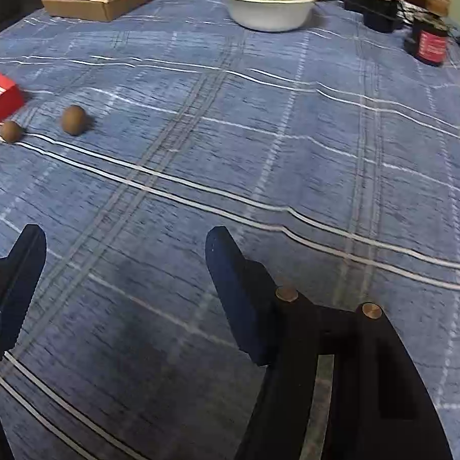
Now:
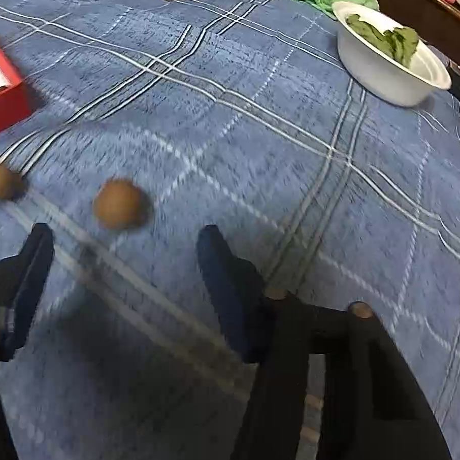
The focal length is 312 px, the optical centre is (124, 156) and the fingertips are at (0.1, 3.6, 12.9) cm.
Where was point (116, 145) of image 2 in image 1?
[73, 99]
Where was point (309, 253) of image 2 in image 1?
[195, 119]
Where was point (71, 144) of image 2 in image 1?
[49, 106]
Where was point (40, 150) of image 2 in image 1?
[31, 114]
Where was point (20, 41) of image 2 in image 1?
[11, 72]
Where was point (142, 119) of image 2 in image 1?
[89, 85]
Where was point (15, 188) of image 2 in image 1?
[20, 132]
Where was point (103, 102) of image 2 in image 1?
[67, 86]
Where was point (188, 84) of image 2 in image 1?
[117, 63]
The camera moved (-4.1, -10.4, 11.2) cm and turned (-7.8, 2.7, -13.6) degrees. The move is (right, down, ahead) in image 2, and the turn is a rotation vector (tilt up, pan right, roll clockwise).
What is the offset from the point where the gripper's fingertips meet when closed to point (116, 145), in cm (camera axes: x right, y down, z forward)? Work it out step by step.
In image 1: (73, 99)
Lens distortion: small
With the camera's turn undone = (73, 99) rotated by (7.8, -2.7, 13.6) degrees = (76, 41)
Parallax in y = 41 - 145 = -104 px
Pixels from centre = 41 - 156 = -115 px
Depth = (focal length * move down - pixels from centre * move ahead) / parallax = (312 * (-10.4) - (-115) * 11.2) / (-104) = (-3244.8 - (-1288)) / (-104) = -1956.8 / (-104) = 18.8 cm
Right of the camera = (x - centre x) * depth / focal length = (116 - 124) * 18.8 / 312 = -0.5 cm
Down from the camera = (y - centre y) * depth / focal length = (145 - 156) * 18.8 / 312 = -0.7 cm
Offset = (right, down, depth) - fingertips = (-0.5, -0.7, 18.8) - (0.1, 3.6, 12.9) = (-0.6, -4.3, 5.9) cm
Would the fingertips close on that exact spot? no
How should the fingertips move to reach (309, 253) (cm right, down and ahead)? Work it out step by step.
In image 1: (195, 119)
Lens distortion: too large to triangulate
Estimated depth: about 13.9 cm
Right of the camera: about 9.9 cm
Down from the camera: about 5.1 cm
Offset = (right, down, depth) - fingertips = (9.9, 5.1, 13.9) - (0.1, 3.6, 12.9) = (9.8, 1.5, 1.0) cm
Would the fingertips close on that exact spot? no
